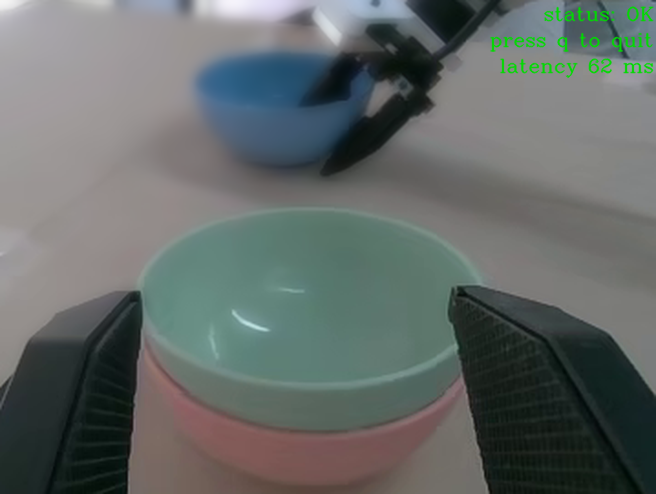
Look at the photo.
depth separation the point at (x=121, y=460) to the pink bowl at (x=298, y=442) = 156 millimetres
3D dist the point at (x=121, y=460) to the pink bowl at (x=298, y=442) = 162 millimetres
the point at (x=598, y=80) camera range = 713 millimetres
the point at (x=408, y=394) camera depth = 235 millimetres
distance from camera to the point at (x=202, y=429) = 247 millimetres
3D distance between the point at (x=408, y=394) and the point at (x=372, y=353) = 83 millimetres
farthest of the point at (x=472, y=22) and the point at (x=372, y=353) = the point at (x=472, y=22)
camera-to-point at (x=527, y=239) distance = 451 millimetres
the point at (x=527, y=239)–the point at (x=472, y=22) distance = 133 millimetres
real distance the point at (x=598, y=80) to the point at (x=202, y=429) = 593 millimetres
